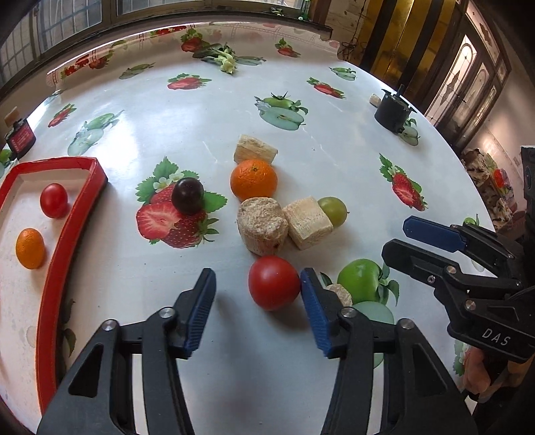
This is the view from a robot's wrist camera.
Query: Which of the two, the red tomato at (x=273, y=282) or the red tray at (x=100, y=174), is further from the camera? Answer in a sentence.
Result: Comparing how far the red tomato at (x=273, y=282) and the red tray at (x=100, y=174) are from the camera, the farther is the red tray.
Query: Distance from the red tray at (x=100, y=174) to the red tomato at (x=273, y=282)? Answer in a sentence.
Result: As the crow flies, the red tomato at (x=273, y=282) to the red tray at (x=100, y=174) is 0.166 m.
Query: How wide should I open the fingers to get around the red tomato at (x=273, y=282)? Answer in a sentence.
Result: The estimated width of the red tomato at (x=273, y=282) is 0.030 m.
